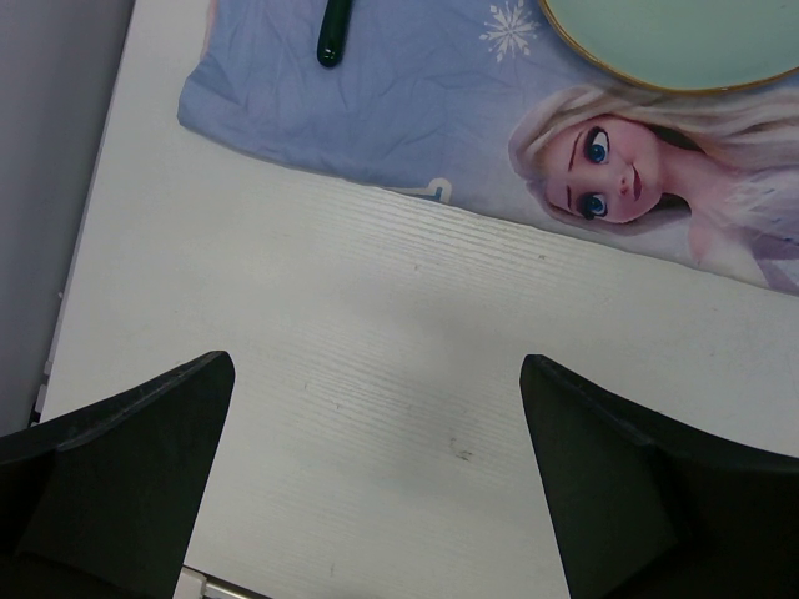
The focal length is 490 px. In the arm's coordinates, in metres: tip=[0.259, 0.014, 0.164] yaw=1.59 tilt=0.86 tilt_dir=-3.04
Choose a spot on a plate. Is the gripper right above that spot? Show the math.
Plate: at (692, 46)
Going straight down, the gripper lands at: (409, 327)
Error right in the image: about 0.157 m
Error up in the image: about 0.158 m
Image right, in the arm's axes = (cos(yaw), sin(yaw)) = (cos(1.59), sin(1.59)) = (-0.019, 1.000)
Image up, in the arm's axes = (-sin(yaw), cos(yaw)) = (-1.000, -0.019)
Move = error right * image right + error up * image up = 0.157 * (-0.019, 1.000) + 0.158 * (-1.000, -0.019) = (-0.161, 0.154) m
New position = tip + move = (0.259, 0.014) + (-0.161, 0.154) = (0.098, 0.168) m
Length of the move = sqrt((-0.161)^2 + 0.154^2) = 0.223 m
Lined up (within 0.02 m)? 0.223 >= 0.02, so no
